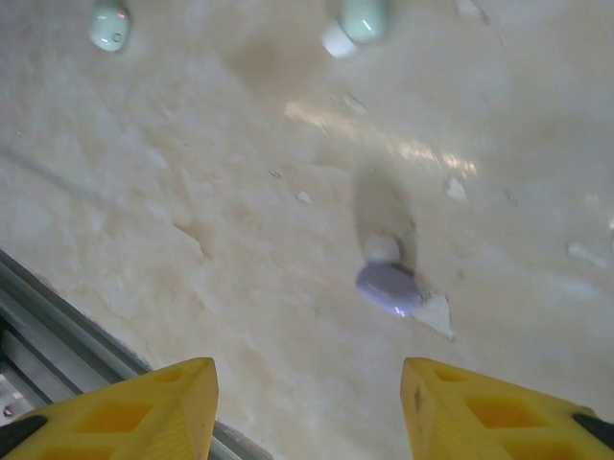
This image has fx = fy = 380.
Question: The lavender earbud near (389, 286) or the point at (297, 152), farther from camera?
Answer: The point at (297, 152) sits farther back.

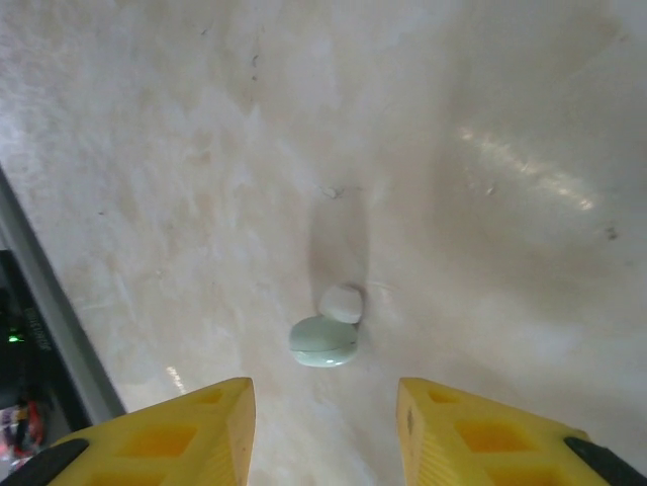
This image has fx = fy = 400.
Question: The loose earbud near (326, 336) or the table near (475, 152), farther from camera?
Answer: The loose earbud sits farther back.

